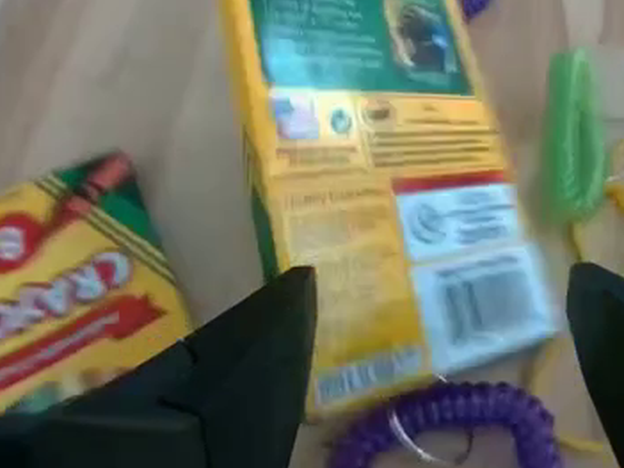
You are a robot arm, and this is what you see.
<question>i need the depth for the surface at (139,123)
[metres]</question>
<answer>0.195 m.</answer>
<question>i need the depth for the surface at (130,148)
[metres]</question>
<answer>0.190 m.</answer>
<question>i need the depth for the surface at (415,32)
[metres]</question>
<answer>0.140 m.</answer>
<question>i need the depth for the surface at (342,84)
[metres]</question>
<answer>0.124 m.</answer>
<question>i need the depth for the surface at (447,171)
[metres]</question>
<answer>0.133 m.</answer>
